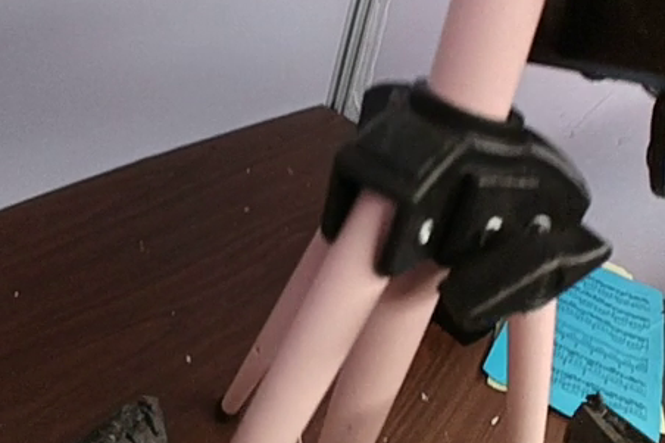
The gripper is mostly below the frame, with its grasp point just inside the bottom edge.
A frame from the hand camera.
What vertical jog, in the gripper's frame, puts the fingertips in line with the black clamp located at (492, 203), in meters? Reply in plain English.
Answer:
In the tool frame, the vertical correction needed to align with the black clamp located at (492, 203) is 0.046m up.
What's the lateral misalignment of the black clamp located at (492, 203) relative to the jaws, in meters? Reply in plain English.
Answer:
Measured left/right from the fingertips, the black clamp located at (492, 203) sits 0.023m to the right.
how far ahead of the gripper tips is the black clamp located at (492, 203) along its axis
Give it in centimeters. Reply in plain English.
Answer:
The approach depth from the fingertips to the black clamp located at (492, 203) is about 1.7cm.
